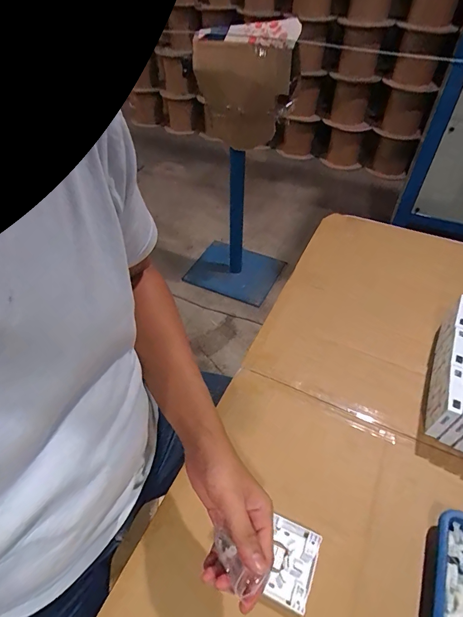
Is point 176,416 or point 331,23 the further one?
point 331,23

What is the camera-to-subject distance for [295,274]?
827 mm

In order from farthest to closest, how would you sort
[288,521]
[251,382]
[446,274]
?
[446,274]
[251,382]
[288,521]

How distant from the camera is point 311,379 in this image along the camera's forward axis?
63.4 cm

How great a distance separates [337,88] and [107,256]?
7.543 ft

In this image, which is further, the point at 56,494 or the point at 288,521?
the point at 288,521

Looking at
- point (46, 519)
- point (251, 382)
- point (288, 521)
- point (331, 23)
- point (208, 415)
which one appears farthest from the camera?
point (331, 23)

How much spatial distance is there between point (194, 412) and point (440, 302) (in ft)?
2.121

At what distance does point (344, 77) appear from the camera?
197.7 centimetres

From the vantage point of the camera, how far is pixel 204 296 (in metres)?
1.754

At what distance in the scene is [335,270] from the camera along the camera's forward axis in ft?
2.761

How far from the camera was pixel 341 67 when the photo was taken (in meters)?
1.943

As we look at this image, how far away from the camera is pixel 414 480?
53.1cm

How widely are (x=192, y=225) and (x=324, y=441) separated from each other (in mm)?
1767

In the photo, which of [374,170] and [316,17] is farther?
[374,170]

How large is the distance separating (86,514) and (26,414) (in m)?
0.138

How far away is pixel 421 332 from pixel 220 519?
0.553 meters

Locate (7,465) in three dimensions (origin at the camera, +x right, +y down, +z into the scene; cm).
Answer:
(-15.7, 11.0, 25.0)

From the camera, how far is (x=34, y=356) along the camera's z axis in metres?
0.244

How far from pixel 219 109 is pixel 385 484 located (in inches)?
47.23

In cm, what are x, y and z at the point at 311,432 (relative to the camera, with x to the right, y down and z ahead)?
(13.0, 20.1, 57.9)

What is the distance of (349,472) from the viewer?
0.543m

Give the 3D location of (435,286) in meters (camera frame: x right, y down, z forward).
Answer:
(0.478, -0.053, 0.840)
